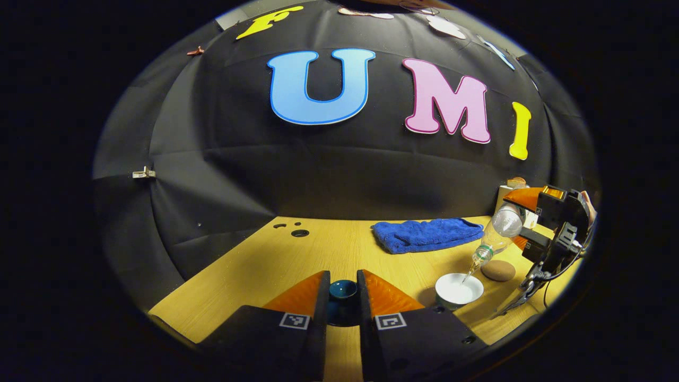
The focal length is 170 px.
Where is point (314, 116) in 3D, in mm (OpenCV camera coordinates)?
(-71, -244, 426)

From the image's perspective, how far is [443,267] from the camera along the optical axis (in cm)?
29.7

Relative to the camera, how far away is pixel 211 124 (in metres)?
0.415

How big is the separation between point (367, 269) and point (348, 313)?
25.2 centimetres

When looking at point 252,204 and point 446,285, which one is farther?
point 252,204

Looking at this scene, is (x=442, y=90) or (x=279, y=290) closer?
(x=279, y=290)

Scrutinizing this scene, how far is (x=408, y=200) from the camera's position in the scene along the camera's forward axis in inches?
21.39

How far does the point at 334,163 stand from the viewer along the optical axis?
1.654 ft

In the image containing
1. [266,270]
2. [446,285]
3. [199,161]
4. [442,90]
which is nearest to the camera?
[446,285]

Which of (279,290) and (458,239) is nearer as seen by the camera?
(279,290)

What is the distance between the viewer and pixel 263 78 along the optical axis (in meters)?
0.371

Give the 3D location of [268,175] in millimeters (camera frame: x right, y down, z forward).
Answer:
(-236, -70, 524)

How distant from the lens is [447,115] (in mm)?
406

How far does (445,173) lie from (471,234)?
243 mm

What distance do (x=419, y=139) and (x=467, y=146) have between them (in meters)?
0.194

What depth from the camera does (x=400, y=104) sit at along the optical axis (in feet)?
1.366

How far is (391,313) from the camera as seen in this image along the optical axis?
0.229ft

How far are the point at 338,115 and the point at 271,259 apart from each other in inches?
17.90

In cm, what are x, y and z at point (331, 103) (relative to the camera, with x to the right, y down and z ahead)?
(-2.4, -28.8, 41.5)

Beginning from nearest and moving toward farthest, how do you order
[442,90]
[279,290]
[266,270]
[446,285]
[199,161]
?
[446,285] < [279,290] < [266,270] < [442,90] < [199,161]

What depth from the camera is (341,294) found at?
0.109 metres

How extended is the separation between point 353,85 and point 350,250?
1.702 ft

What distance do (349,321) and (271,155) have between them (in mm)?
519
